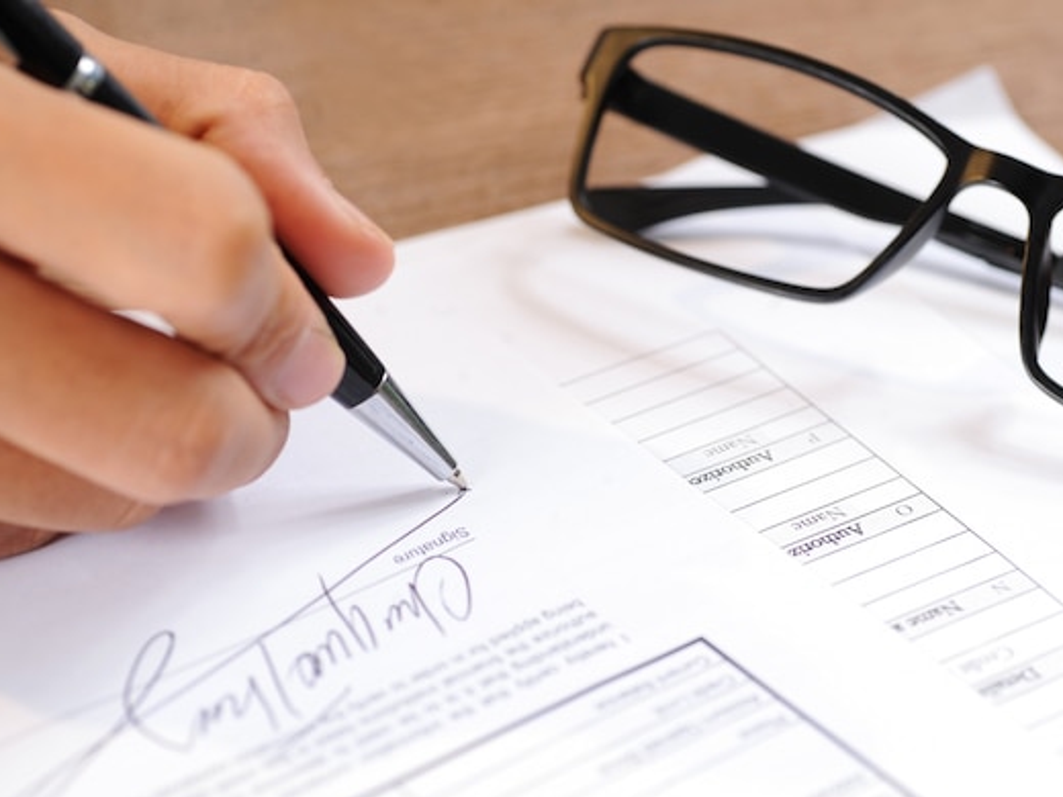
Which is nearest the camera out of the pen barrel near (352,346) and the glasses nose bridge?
the pen barrel
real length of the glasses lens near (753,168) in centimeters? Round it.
6 centimetres
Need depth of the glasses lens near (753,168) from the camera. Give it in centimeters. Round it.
37 centimetres
